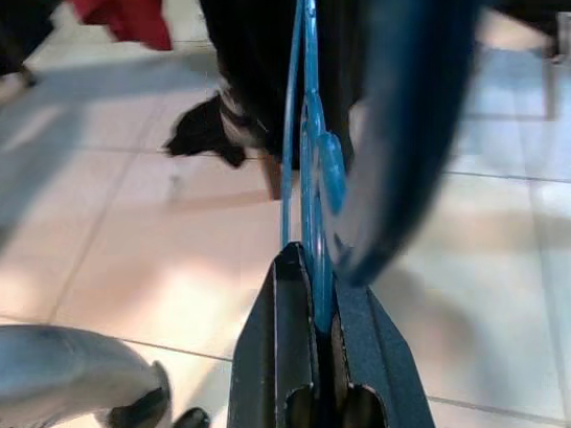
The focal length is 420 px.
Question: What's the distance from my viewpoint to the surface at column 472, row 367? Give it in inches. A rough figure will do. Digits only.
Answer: 32

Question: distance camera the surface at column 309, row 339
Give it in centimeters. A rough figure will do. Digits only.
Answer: 7

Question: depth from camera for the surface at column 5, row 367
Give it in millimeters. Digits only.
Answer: 338

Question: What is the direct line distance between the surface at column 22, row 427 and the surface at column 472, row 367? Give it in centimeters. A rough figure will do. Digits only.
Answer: 75

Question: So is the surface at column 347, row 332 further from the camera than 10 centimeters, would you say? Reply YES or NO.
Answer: NO.

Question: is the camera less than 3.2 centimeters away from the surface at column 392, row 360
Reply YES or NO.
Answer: NO.

